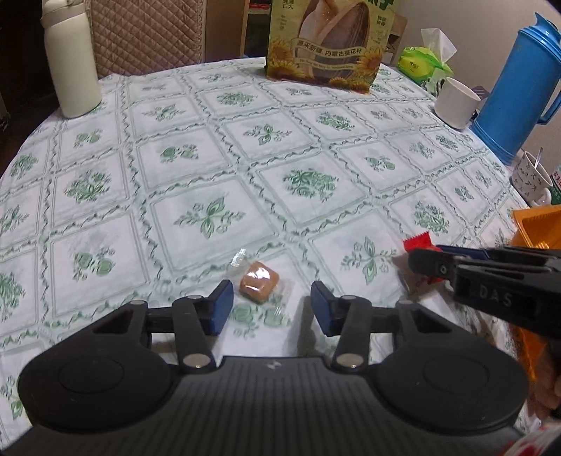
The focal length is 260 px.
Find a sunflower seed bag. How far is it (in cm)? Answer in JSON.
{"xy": [332, 43], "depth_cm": 32.2}
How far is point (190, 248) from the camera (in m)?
0.184
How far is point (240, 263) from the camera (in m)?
0.183
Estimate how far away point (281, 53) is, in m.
0.340
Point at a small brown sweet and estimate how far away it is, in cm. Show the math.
Position in the image: (259, 279)
Endpoints: (245, 274), (272, 290)
Span in the image = sqrt((272 - 245)**2 + (290 - 274)**2) = 31 px
True span ~ 2.0 cm
Depth = focal length * true span / span in the image = 260 * 2.0 / 31 = 16.8 cm
